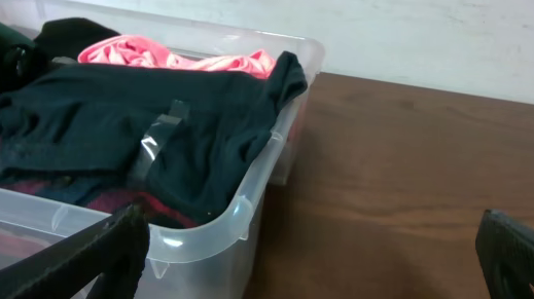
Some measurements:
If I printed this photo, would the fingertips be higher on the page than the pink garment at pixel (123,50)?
no
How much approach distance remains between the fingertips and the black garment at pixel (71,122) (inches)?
4.1 in
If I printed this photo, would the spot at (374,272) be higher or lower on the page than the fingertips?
lower
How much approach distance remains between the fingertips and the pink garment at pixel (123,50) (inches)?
8.2 in
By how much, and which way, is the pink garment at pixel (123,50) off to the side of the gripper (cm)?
16.3 cm left
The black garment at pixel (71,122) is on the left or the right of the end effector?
left
